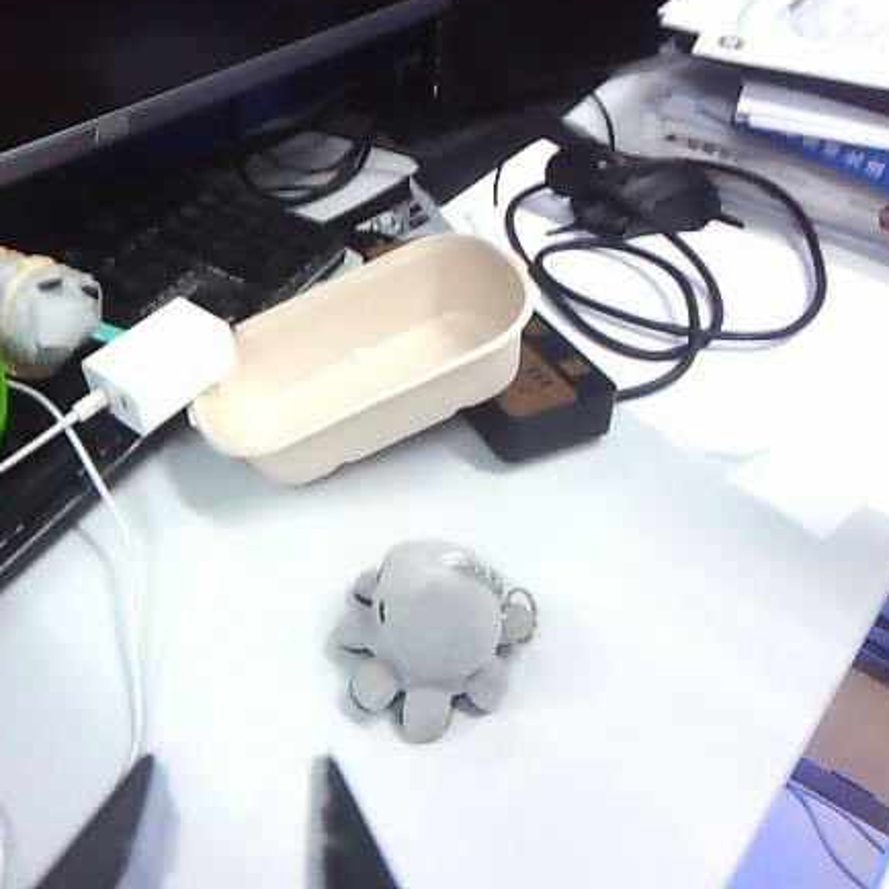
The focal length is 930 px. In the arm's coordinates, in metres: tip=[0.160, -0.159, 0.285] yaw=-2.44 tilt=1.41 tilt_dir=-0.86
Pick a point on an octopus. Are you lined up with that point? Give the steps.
Octopus: at (433, 631)
Where the gripper would land if lowered straight down: below the picture
Error right in the picture ≈ 0.036 m
Error up in the picture ≈ 0.192 m
Picture right, in the arm's axes = (cos(yaw), sin(yaw)) = (cos(-2.44), sin(-2.44)) = (-0.764, -0.645)
Picture up, in the arm's axes = (-sin(yaw), cos(yaw)) = (0.645, -0.764)
Move = error right × picture right + error up × picture up = 0.036 × (-0.764, -0.645) + 0.192 × (0.645, -0.764) = (0.096, -0.170) m
Goal = tip + move = (0.160, -0.159) + (0.096, -0.170) = (0.256, -0.329) m
Distance to move = √(0.096² + (-0.170)²) = 0.195 m
Lined up (within 0.02 m)? 0.195 ≥ 0.02, so no
